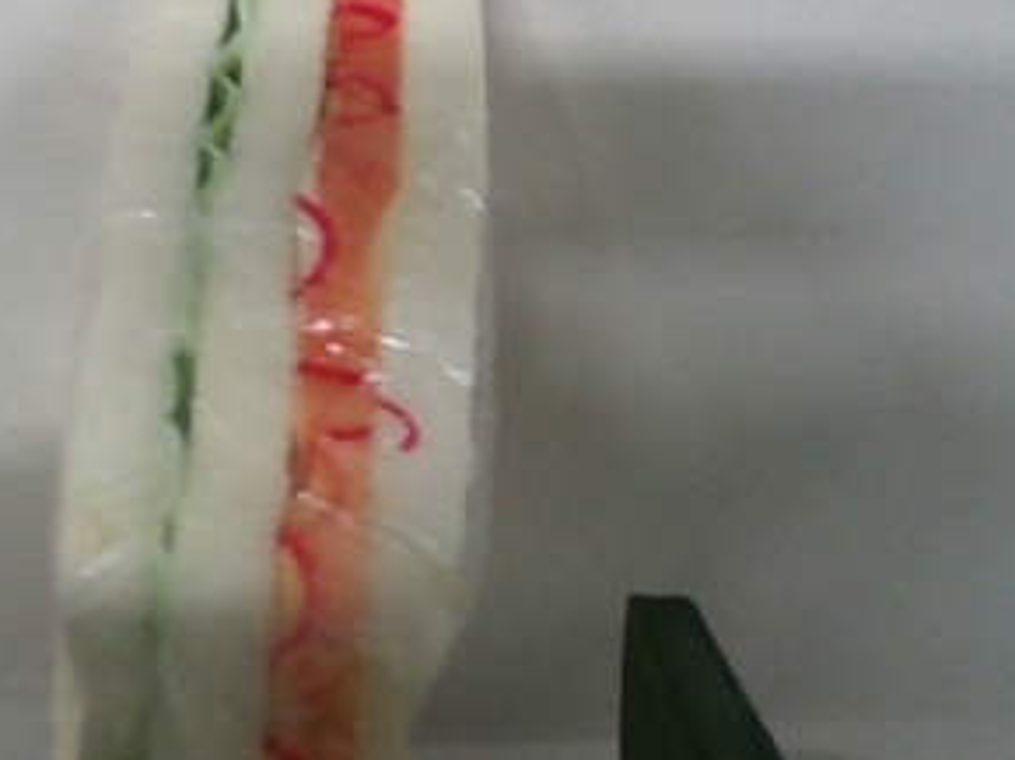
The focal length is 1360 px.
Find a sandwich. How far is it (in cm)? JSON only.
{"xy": [285, 439], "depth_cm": 15.5}
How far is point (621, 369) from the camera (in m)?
0.231
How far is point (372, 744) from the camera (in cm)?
14.6
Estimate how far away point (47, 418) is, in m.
0.238
